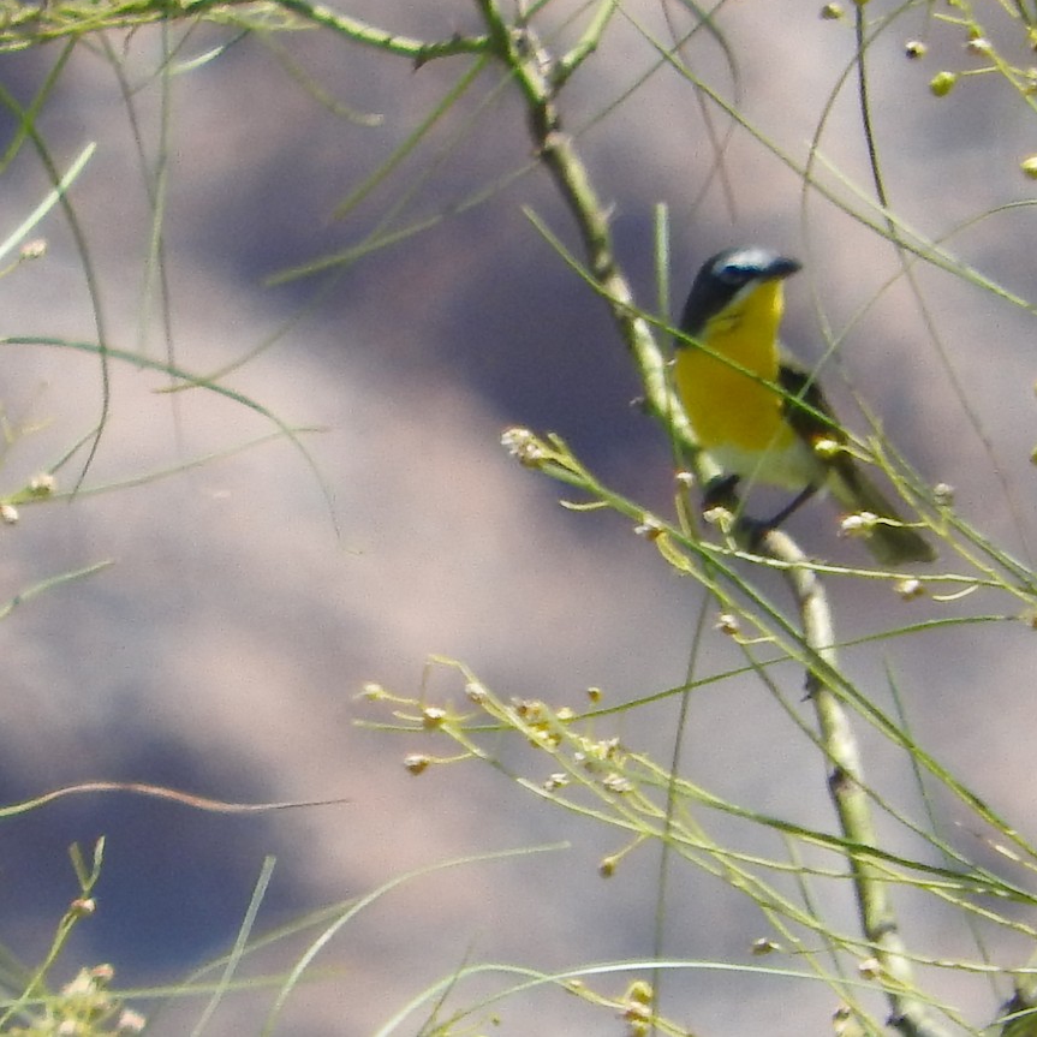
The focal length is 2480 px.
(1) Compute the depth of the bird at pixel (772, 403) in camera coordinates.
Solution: About 895 millimetres
